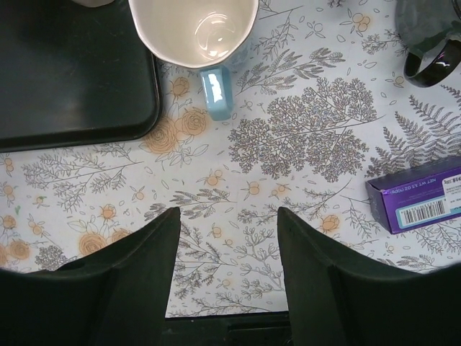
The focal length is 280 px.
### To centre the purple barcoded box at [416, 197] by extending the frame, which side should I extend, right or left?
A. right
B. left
A.

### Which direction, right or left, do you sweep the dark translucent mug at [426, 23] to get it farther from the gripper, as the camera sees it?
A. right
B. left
A.

